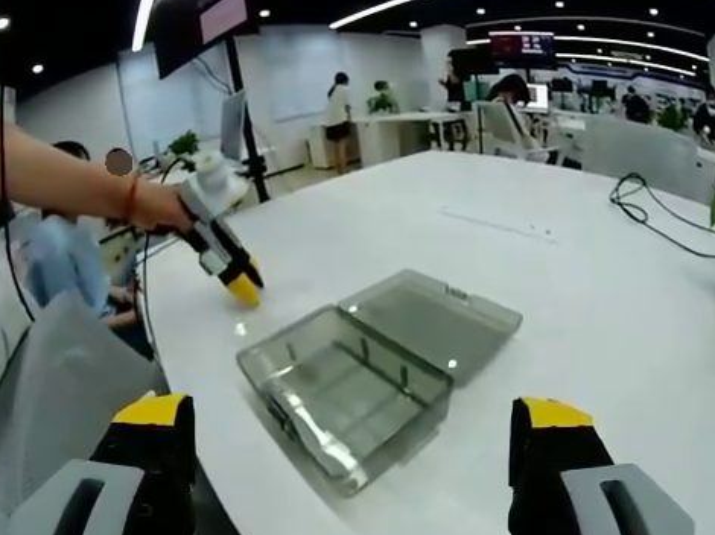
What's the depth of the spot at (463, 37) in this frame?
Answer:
About 482.1 centimetres.
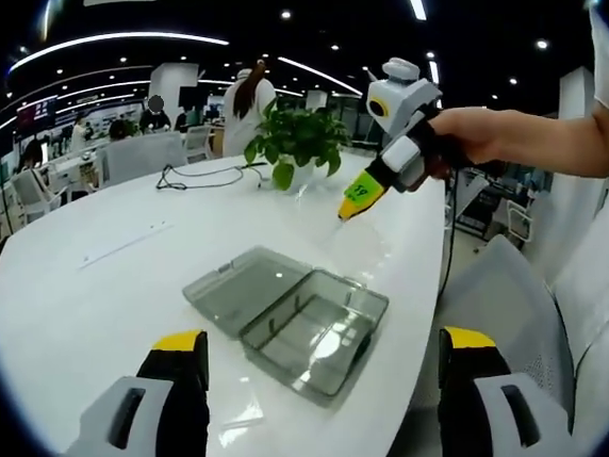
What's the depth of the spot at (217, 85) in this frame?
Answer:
About 462.4 centimetres.
